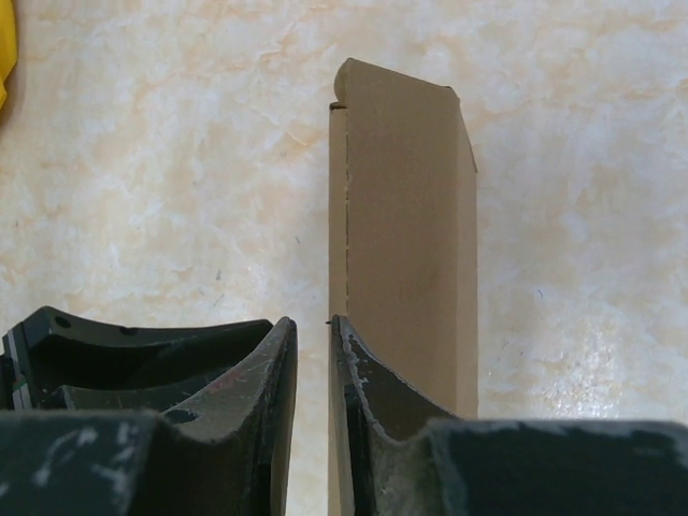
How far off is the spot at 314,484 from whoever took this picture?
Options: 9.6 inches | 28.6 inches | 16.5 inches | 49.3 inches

16.5 inches

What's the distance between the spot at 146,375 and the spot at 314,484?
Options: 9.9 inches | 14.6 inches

9.9 inches

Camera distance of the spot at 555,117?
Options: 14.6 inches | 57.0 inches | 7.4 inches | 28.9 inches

14.6 inches

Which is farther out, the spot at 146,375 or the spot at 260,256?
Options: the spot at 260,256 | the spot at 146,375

the spot at 260,256

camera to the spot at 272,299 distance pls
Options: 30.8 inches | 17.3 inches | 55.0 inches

17.3 inches

